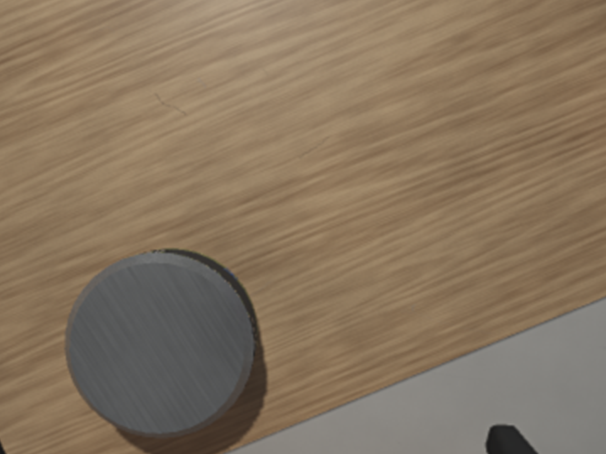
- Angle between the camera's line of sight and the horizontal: 88°
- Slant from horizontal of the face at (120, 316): 0°
